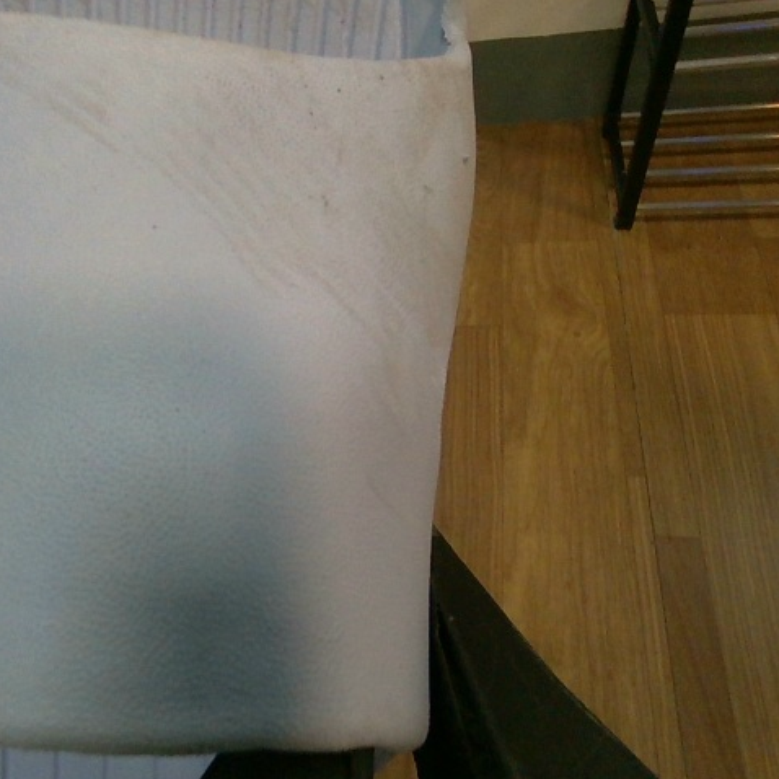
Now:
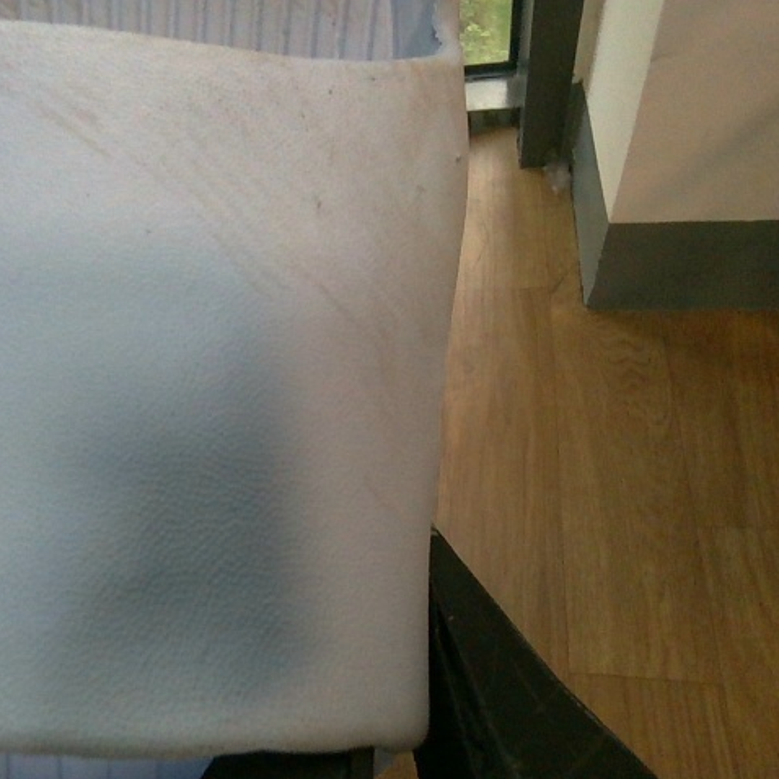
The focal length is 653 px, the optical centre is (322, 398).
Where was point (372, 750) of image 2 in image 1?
on the gripper
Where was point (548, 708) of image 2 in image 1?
on the gripper
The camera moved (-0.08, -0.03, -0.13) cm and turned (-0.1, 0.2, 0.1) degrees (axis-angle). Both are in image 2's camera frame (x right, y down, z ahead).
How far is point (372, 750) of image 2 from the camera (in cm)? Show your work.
Same point in image 1: it moves with the camera, so can't triangulate
Estimated depth ≈ 5.8 cm
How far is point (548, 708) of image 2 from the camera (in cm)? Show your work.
Same point in image 1: it moves with the camera, so can't triangulate
Estimated depth ≈ 6.3 cm
